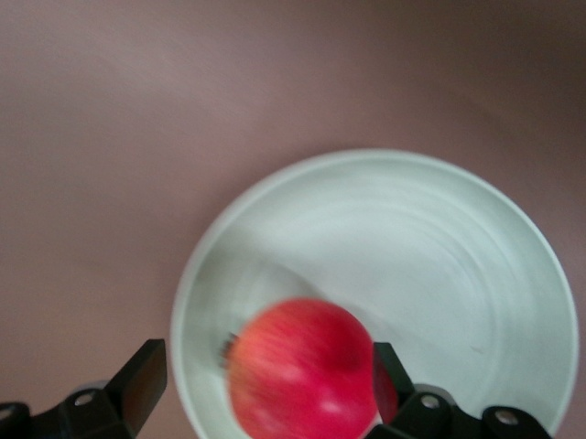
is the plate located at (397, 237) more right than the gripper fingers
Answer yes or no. yes
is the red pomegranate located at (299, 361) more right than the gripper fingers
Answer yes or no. yes
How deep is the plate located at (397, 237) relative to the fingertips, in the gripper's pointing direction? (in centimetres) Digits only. 5.5
